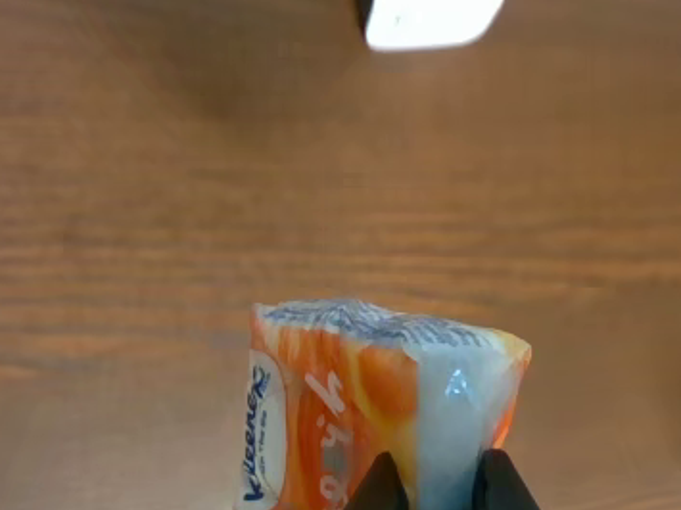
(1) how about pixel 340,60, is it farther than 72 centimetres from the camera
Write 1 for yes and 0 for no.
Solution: 0
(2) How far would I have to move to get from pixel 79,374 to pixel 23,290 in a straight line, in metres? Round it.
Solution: ~0.05 metres
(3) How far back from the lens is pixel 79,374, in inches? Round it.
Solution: ~14 inches
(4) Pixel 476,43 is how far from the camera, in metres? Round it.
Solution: ~0.43 metres
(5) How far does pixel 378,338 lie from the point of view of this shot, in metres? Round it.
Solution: ~0.09 metres
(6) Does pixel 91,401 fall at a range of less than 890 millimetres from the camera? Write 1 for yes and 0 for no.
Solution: 1
